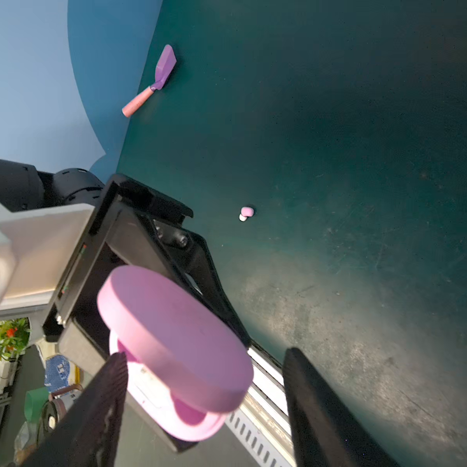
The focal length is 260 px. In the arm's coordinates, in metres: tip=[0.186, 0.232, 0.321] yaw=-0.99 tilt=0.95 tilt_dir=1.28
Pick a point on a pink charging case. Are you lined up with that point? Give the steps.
Pink charging case: at (190, 370)
Where the gripper would land if it went straight down: (364, 296)
Error right in the image: about 0.017 m (as if seen from straight overhead; perspective puts the point's pixel left of the landing spot)
Error up in the image: about 0.006 m (as if seen from straight overhead; perspective puts the point's pixel below the landing spot)
Image right, in the arm's axes = (cos(yaw), sin(yaw)) = (cos(-0.99), sin(-0.99)) = (0.549, -0.836)
Image up, in the arm's axes = (-sin(yaw), cos(yaw)) = (0.836, 0.549)
Move = error right * image right + error up * image up = 0.017 * (0.549, -0.836) + 0.006 * (0.836, 0.549) = (0.014, -0.011) m
Goal = tip + move = (0.186, 0.232) + (0.014, -0.011) = (0.200, 0.221) m
Distance to move = sqrt(0.014^2 + (-0.011)^2) = 0.018 m
Lined up (within 0.02 m)? 0.018 < 0.02, so yes
